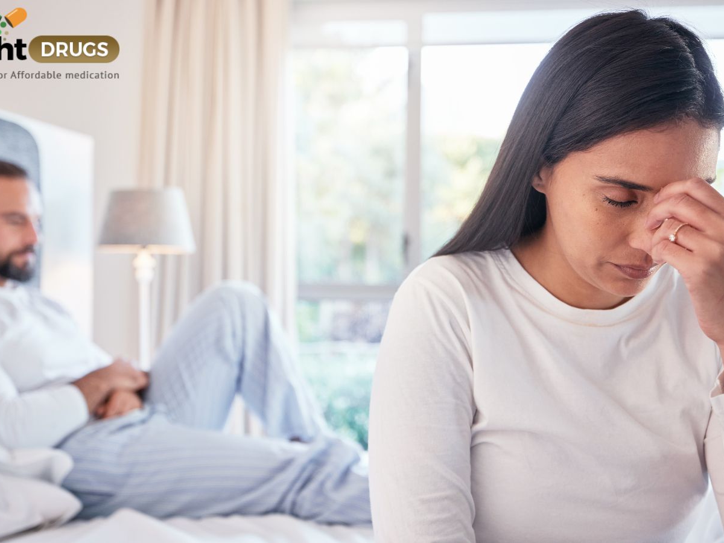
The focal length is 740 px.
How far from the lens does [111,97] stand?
129 cm

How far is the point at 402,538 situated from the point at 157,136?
2.72 metres

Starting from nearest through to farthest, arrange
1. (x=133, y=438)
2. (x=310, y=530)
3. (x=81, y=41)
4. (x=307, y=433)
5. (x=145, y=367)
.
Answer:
1. (x=81, y=41)
2. (x=310, y=530)
3. (x=133, y=438)
4. (x=307, y=433)
5. (x=145, y=367)

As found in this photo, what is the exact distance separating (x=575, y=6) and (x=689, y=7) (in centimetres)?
49

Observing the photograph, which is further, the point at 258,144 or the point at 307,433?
the point at 258,144

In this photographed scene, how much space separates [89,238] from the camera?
2.24 metres

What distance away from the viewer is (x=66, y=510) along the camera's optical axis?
1347 mm

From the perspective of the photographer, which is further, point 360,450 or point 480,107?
point 480,107

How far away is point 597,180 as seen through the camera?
780 mm

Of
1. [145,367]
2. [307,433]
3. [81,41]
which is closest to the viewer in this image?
[81,41]

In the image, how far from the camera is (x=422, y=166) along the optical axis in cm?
326

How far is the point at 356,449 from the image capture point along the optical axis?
5.03 ft

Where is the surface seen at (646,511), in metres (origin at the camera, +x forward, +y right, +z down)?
(0.83, 0.32, 0.27)

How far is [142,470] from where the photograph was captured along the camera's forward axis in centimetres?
148

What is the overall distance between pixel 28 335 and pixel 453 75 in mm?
2125

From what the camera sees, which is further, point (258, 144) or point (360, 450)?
point (258, 144)

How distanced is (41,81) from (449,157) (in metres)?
2.38

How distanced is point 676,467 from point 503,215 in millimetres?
347

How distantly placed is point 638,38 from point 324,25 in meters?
2.64

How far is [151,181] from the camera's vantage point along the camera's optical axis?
10.5ft

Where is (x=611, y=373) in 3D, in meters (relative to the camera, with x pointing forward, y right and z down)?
(0.87, 0.29, 0.12)

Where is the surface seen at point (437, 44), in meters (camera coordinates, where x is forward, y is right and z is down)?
(3.17, 0.32, -0.97)

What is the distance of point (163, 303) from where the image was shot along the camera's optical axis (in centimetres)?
321
